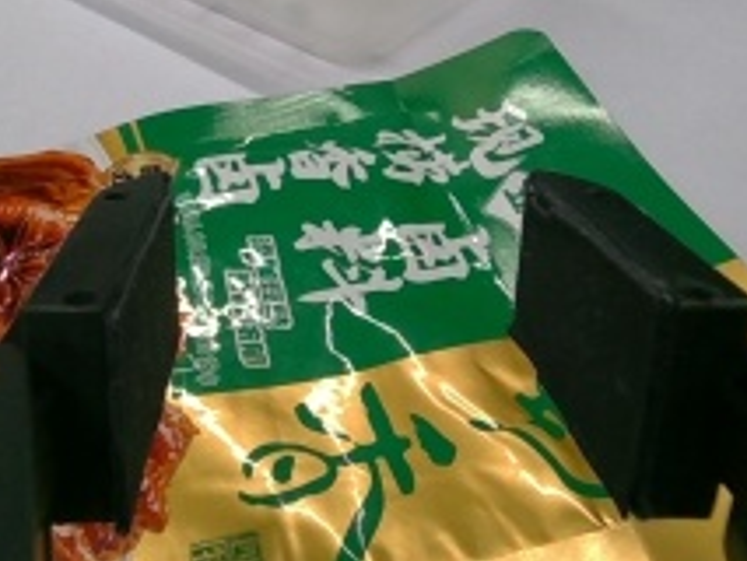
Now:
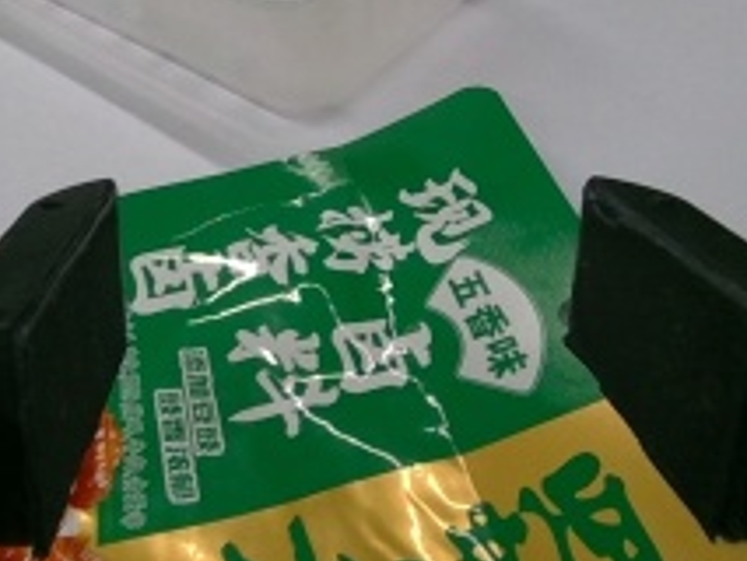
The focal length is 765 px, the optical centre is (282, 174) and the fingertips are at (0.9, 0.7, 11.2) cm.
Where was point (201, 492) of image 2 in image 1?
[272, 360]
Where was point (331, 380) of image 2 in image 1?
[394, 271]
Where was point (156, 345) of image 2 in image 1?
[223, 232]
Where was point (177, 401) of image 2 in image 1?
[246, 280]
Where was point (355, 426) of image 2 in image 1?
[418, 309]
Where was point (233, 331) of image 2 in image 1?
[298, 223]
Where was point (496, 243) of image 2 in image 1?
[548, 161]
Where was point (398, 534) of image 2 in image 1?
[462, 399]
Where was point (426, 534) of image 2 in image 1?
[493, 399]
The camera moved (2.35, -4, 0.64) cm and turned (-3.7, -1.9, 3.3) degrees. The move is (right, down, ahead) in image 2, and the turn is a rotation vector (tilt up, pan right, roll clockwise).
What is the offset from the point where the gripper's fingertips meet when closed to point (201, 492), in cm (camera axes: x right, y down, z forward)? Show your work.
In image 1: (272, 360)
Lens distortion: small
Without the rotation = (272, 360) rotated by (3.7, 1.9, -3.3) degrees = (307, 308)
Parallax in y = 308 - 492 = -184 px
Pixels from centre = 308 - 174 = 134 px
Depth = (focal length * move down - pixels from centre * move ahead) / parallax = (765 * (-4) - 134 * 0.64) / (-184) = (-3060 - 85.76) / (-184) = -3145.76 / (-184) = 17.1 cm
Right of the camera = (x - centre x) * depth / focal length = (201 - 282) * 17.1 / 765 = -1.8 cm
Down from the camera = (y - centre y) * depth / focal length = (492 - 174) * 17.1 / 765 = 7.1 cm
Offset = (right, down, depth) - fingertips = (-1.8, 7.1, 17.1) - (0.9, 0.7, 11.2) = (-2.7, 6.4, 5.9) cm
Between the fingers? no
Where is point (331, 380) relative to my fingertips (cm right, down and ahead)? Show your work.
In image 1: (394, 271)
Lens distortion: small
Without the rotation = (394, 271) rotated by (3.7, 1.9, -3.3) degrees = (423, 214)
Parallax in y = 214 - 380 = -166 px
Pixels from centre = 214 - 174 = 40 px
Depth = (focal length * move down - pixels from centre * move ahead) / parallax = (765 * (-4) - 40 * 0.64) / (-166) = (-3060 - 25.6) / (-166) = -3085.6 / (-166) = 18.6 cm
Right of the camera = (x - centre x) * depth / focal length = (331 - 282) * 18.6 / 765 = 1.2 cm
Down from the camera = (y - centre y) * depth / focal length = (380 - 174) * 18.6 / 765 = 5.0 cm
Offset = (right, down, depth) - fingertips = (1.2, 5.0, 18.6) - (0.9, 0.7, 11.2) = (0.3, 4.3, 7.4) cm
Between the fingers? no
